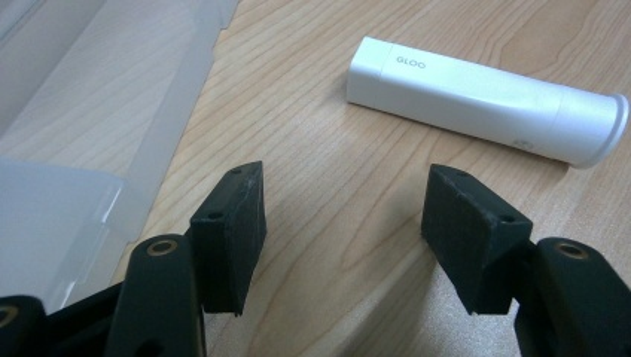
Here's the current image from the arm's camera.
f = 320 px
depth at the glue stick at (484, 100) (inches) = 4
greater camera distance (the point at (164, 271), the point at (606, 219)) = point at (606, 219)
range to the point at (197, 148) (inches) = 5
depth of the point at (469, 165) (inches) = 5
